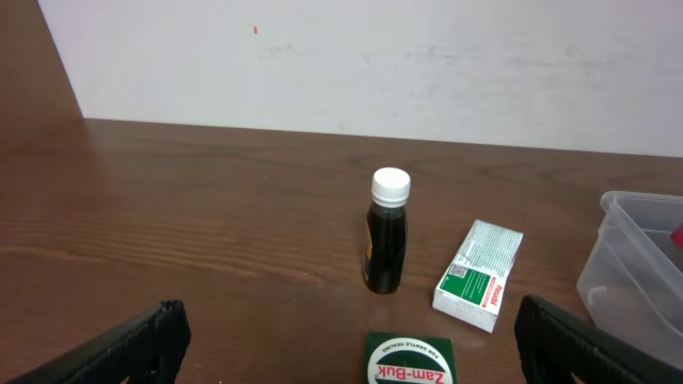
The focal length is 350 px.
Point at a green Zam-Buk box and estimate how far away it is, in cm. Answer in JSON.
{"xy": [409, 362], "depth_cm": 23.3}
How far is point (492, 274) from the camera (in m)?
0.296
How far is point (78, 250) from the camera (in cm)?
35.2
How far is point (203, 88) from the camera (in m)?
0.598
